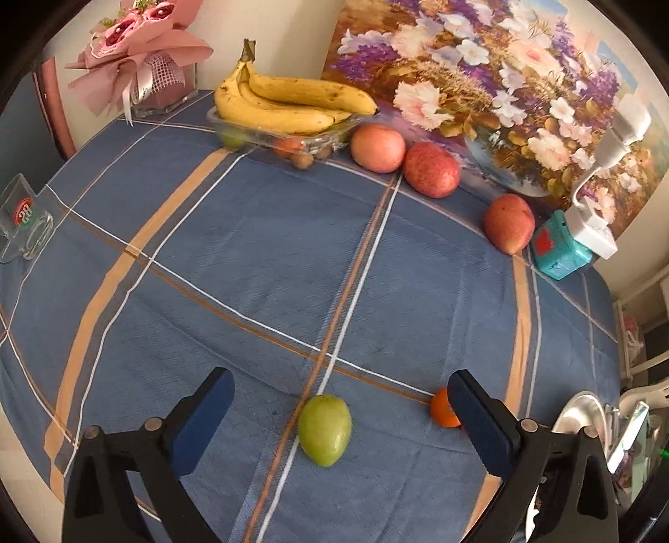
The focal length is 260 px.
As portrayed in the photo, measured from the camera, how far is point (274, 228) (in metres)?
0.240

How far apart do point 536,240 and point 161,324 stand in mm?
489

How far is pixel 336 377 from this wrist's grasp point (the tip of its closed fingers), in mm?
70

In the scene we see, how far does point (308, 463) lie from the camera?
0.161 metres

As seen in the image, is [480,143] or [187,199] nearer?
[187,199]

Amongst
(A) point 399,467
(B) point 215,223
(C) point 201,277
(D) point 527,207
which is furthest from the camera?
(D) point 527,207

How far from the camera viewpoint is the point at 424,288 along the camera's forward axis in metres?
0.240

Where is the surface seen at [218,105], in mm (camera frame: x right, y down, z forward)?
(-147, -231, 226)

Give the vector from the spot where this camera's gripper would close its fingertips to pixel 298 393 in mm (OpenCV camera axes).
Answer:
(-30, 41, 52)

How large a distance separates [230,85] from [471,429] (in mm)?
391

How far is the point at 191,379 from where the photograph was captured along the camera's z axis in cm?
16.9

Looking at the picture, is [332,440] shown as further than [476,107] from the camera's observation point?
No

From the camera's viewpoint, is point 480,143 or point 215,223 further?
point 480,143

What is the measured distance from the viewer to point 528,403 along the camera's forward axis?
21.0 cm

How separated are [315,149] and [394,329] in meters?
0.202

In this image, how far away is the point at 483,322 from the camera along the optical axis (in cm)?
23.6

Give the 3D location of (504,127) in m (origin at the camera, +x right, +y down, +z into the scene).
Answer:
(0.225, -0.225, 0.239)

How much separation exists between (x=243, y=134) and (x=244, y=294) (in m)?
0.199

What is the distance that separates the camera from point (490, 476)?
172 mm

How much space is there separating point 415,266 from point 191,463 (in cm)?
24.1

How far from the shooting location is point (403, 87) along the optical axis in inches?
9.89

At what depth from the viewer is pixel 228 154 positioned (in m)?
0.275

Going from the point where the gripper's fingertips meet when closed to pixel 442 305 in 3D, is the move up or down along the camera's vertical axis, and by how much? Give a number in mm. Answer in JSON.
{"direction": "up", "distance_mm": 24}

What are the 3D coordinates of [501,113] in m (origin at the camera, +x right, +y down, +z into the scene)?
(0.216, -0.239, 0.227)

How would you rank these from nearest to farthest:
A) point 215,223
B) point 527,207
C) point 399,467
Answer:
point 399,467
point 215,223
point 527,207

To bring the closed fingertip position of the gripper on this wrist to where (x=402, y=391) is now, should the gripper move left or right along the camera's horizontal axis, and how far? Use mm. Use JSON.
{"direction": "right", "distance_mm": 53}

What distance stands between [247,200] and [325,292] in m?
0.132
